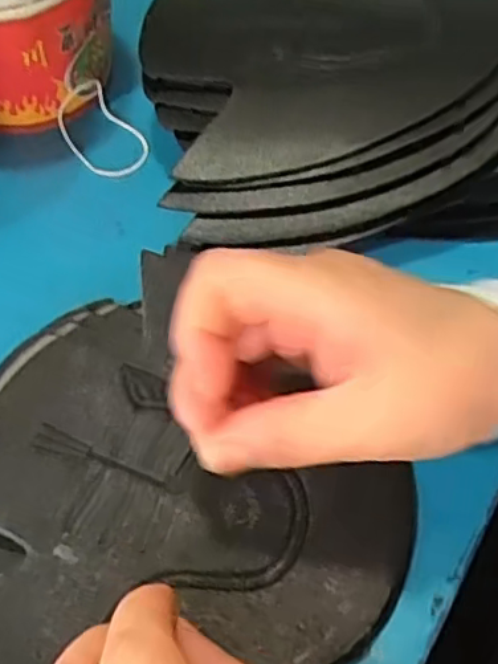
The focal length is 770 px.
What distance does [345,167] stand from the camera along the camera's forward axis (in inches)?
13.93

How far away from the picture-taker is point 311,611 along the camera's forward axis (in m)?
0.270

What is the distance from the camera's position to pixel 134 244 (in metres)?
0.388

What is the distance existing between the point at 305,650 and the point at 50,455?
0.396 ft

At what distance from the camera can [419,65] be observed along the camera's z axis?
1.230 ft

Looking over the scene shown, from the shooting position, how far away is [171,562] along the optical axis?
276 mm

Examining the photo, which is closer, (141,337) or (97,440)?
(97,440)

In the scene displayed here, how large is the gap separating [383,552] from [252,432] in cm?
7.8

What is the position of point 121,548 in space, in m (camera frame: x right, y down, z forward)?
(-0.047, 0.079, 0.278)

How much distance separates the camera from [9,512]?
284mm

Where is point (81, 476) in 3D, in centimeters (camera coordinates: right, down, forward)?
(-6.5, 5.6, 29.4)

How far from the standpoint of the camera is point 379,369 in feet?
0.768

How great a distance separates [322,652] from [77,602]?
0.285 feet

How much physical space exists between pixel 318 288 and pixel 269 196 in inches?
5.21

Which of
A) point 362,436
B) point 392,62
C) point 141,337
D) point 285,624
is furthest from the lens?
point 392,62

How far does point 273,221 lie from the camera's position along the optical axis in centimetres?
35.4

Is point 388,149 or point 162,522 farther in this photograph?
point 388,149

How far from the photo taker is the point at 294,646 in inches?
10.33

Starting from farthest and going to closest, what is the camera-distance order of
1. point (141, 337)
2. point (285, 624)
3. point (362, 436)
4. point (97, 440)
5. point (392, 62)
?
point (392, 62) → point (141, 337) → point (97, 440) → point (285, 624) → point (362, 436)

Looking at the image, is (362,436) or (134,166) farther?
(134,166)

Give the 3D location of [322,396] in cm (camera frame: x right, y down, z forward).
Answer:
(2.3, 2.0, 24.1)

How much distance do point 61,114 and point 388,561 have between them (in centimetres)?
28.1

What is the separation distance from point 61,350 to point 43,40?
0.499ft
